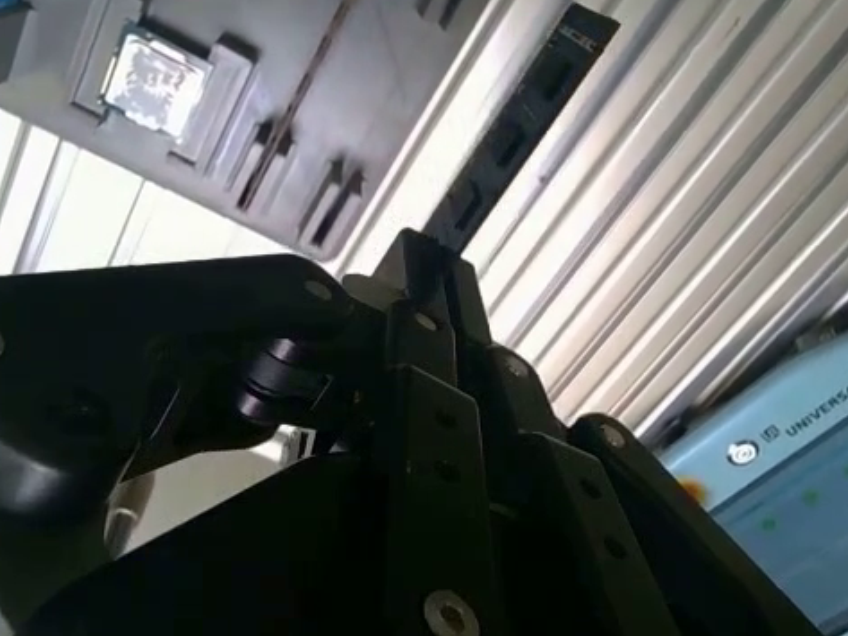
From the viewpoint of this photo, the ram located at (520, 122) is 14.4 cm away.
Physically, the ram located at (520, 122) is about 5.5 cm in length.
